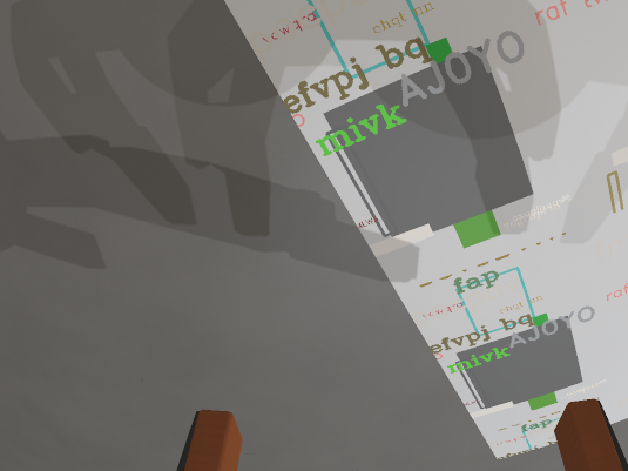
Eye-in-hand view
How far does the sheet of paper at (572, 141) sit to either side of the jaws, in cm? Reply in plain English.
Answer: With respect to the gripper tips, the lateral displacement of the sheet of paper at (572, 141) is 5.2 centimeters right.
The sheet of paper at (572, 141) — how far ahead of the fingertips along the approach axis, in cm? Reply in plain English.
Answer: Only counting the approach direction, the sheet of paper at (572, 141) is forward of the fingertip plane by 5.2 centimeters.
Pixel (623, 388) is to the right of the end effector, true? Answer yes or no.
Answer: yes
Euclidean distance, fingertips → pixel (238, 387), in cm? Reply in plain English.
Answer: The separation between the fingertips and pixel (238, 387) measures 10.9 centimeters.
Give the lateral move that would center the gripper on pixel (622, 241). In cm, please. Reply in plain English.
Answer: The left-right offset of pixel (622, 241) with respect to the end effector is 8.2 centimeters right.
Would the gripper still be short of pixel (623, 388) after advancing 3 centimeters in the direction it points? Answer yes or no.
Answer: yes
